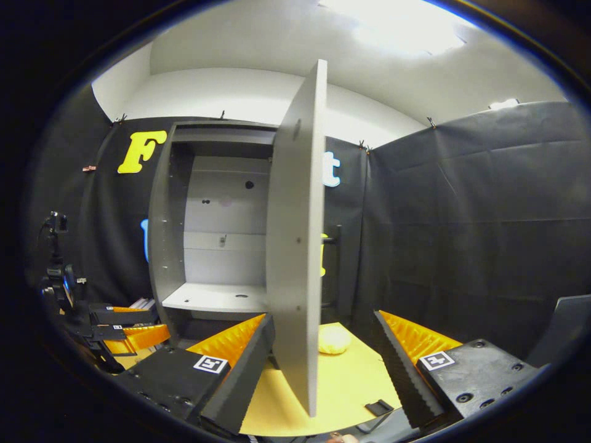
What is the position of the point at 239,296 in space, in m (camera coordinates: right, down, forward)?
(-0.194, 0.280, 0.594)

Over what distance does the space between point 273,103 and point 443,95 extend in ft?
5.545

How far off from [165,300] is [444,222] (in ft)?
3.654

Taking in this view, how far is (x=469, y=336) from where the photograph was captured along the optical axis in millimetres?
440

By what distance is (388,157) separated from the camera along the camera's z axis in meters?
1.048

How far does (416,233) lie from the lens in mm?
820

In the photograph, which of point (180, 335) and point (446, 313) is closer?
point (180, 335)

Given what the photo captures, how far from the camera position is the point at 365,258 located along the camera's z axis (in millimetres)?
1096

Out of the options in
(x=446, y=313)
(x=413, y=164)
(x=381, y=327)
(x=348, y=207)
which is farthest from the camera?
(x=348, y=207)

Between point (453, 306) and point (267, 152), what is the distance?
1.056m

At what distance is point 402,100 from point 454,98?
607 millimetres

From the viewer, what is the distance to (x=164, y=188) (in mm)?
492

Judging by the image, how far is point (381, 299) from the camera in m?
0.942

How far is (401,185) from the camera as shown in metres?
0.942

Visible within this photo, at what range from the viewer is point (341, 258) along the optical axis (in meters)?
1.130

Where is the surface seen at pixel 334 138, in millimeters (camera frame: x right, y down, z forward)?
(253, -657, 1229)

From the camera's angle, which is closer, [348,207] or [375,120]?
[348,207]

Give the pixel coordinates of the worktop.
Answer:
(351,381)

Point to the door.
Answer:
(295, 258)
